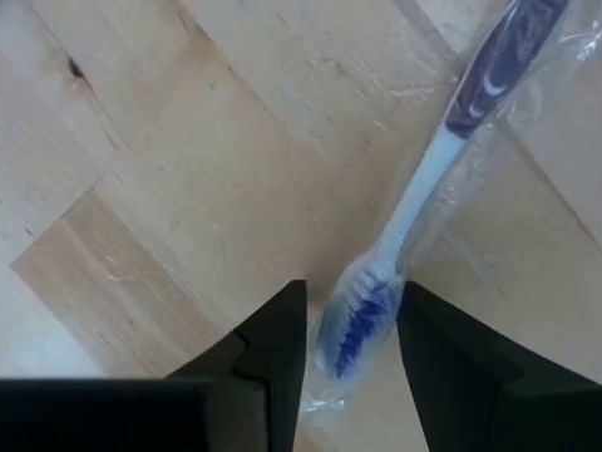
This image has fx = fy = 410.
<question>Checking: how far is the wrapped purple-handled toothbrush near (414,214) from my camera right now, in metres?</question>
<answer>Roughly 0.102 m.</answer>
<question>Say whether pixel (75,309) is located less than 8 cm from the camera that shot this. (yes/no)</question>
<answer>No</answer>
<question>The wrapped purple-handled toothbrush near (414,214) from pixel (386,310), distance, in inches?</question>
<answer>About 1.0 in.</answer>
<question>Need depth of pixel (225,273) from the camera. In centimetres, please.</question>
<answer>Its depth is about 11.3 cm.</answer>
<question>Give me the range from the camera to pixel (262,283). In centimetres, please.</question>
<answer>It's roughly 11.2 cm from the lens.</answer>
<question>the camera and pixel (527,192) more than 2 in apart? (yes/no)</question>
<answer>Yes</answer>
